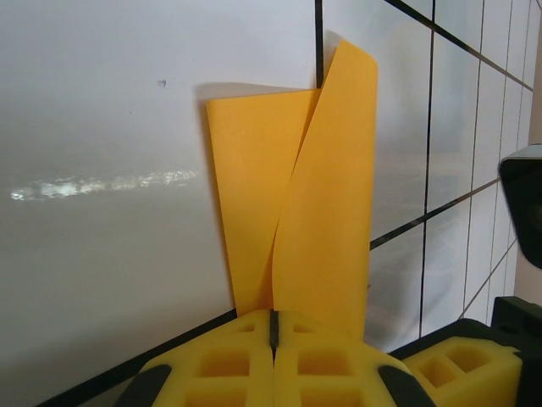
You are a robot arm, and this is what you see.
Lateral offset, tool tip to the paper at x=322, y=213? 15 mm to the right
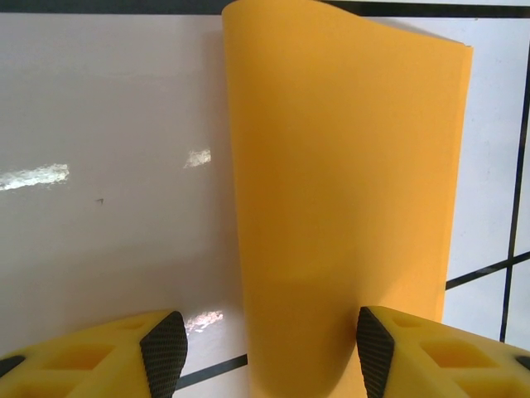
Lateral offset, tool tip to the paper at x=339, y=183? 19 mm to the right
